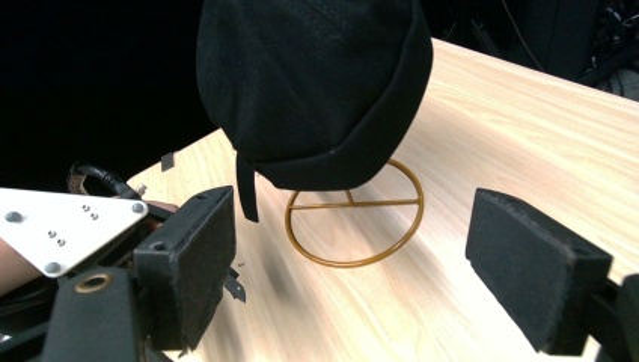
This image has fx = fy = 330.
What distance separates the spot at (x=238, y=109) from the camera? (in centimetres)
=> 20.6
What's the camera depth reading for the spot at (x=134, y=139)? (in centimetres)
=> 112.9
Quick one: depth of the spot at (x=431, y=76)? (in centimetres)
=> 49.8
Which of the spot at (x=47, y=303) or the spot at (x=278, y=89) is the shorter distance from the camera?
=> spot at (x=278, y=89)
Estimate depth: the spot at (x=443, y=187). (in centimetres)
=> 35.0
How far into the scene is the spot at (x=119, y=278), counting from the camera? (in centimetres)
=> 6.1
